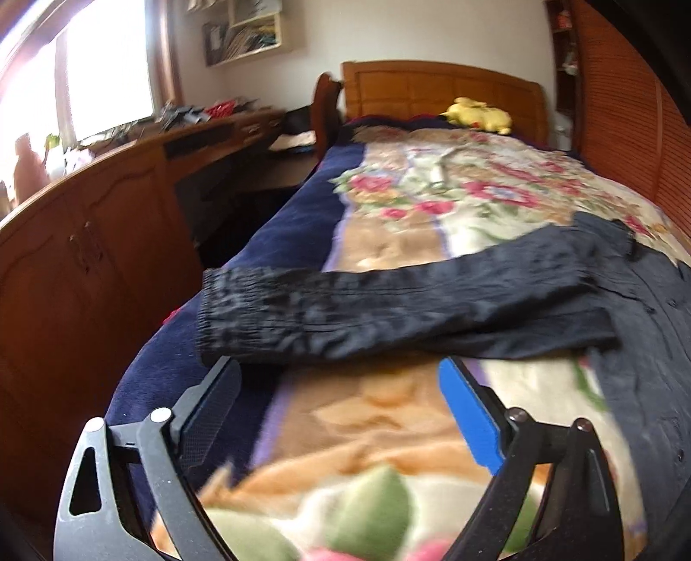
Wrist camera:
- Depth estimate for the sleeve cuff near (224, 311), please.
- From the look of it, the sleeve cuff near (224, 311) is 18.0 centimetres from the camera.
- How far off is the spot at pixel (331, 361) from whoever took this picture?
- In camera coordinates, the spot at pixel (331, 361) has a depth of 18.6 centimetres.
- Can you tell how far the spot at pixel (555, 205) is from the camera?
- The depth at the spot at pixel (555, 205) is 45.3 centimetres.
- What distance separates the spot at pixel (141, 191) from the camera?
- The spot at pixel (141, 191) sits 56.5 centimetres from the camera.
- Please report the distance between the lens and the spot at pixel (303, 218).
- The depth at the spot at pixel (303, 218) is 42.7 centimetres.
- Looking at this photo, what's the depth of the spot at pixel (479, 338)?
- The depth at the spot at pixel (479, 338) is 18.8 centimetres.
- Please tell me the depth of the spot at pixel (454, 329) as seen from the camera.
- The image puts the spot at pixel (454, 329) at a depth of 19.3 centimetres.
